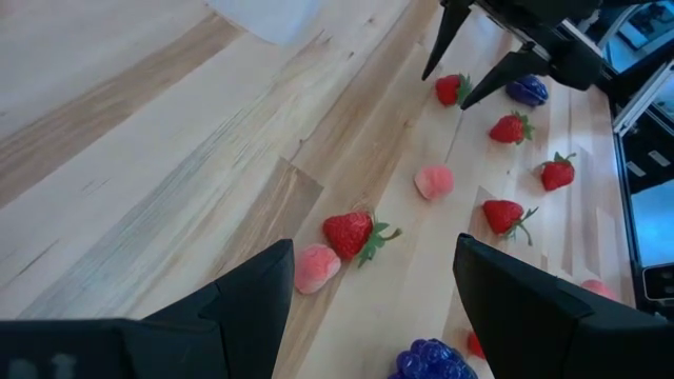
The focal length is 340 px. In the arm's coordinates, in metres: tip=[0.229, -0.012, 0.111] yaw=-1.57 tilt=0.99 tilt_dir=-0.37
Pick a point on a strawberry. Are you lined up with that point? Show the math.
Strawberry: pixel (353, 232)
Where the gripper would land if lowered straight down: (261, 319)
Offset right in the picture ≈ 0.048 m
Offset up in the picture ≈ 0.056 m
Picture right, in the arm's axes = (cos(yaw), sin(yaw)) = (cos(-1.57), sin(-1.57)) = (0.001, -1.000)
Picture up, in the arm's axes = (-sin(yaw), cos(yaw)) = (1.000, 0.001)
Move = offset right · picture right + offset up · picture up = 0.048 · (0.001, -1.000) + 0.056 · (1.000, 0.001) = (0.056, -0.048) m
Goal = tip + move = (0.229, -0.012) + (0.056, -0.048) = (0.285, -0.060) m
Distance to move = √(0.056² + (-0.048)²) = 0.074 m
Lined up (within 0.02 m)? 0.074 ≥ 0.02, so no
